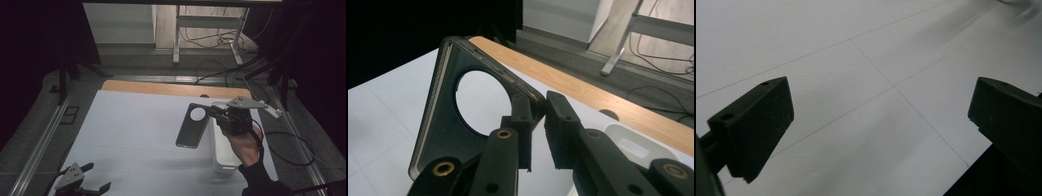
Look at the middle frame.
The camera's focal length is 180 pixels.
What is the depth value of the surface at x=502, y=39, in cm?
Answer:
161.8 centimeters
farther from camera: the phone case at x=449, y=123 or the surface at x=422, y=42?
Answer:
the surface at x=422, y=42
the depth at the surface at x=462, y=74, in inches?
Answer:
4.5 inches
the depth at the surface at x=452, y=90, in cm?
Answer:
12.4 centimeters
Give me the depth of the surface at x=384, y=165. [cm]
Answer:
31.8 centimeters
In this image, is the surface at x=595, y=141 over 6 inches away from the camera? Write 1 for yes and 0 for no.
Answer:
0
